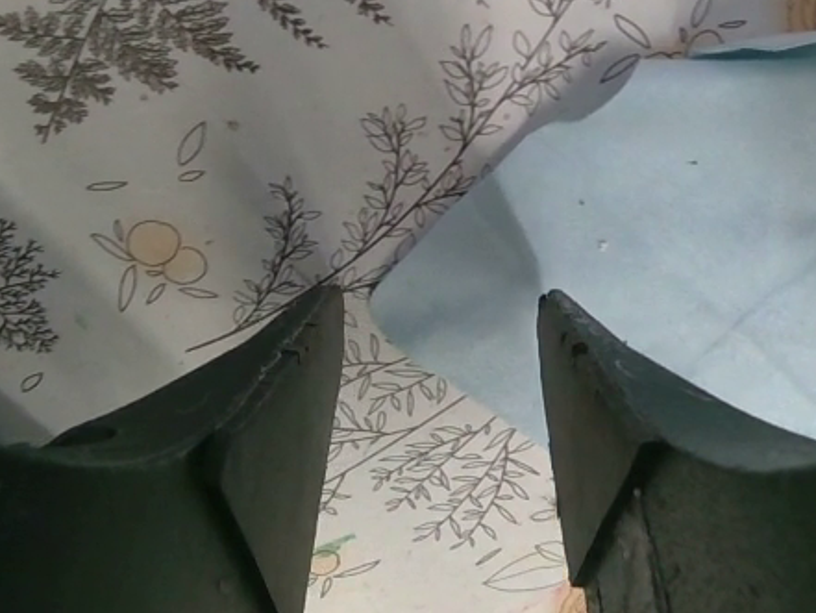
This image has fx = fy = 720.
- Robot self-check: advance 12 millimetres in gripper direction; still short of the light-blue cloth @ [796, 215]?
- Yes
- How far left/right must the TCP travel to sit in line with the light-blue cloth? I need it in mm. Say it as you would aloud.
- Right eighty-one millimetres
